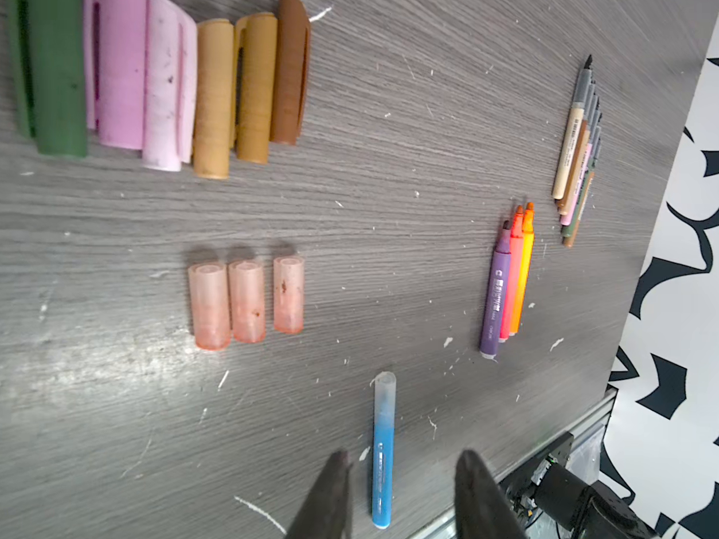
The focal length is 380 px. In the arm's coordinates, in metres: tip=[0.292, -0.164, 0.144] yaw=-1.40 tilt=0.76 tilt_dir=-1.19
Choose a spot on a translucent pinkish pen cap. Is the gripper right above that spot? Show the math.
Translucent pinkish pen cap: at (286, 266)
Spot straight below the gripper: (225, 313)
Gap right in the picture ≈ 0.033 m
Gap up in the picture ≈ 0.014 m
Picture right, in the arm's axes = (cos(yaw), sin(yaw)) = (cos(-1.40), sin(-1.40)) = (0.170, -0.985)
Picture up, in the arm's axes = (-sin(yaw), cos(yaw)) = (0.985, 0.170)
Move = gap right · picture right + gap up · picture up = 0.033 · (0.170, -0.985) + 0.014 · (0.985, 0.170) = (0.019, -0.030) m
Target = tip + move = (0.292, -0.164) + (0.019, -0.030) = (0.311, -0.194) m
Distance to move = √(0.019² + (-0.030)²) = 0.036 m
Lined up (within 0.02 m)? 0.036 ≥ 0.02, so no
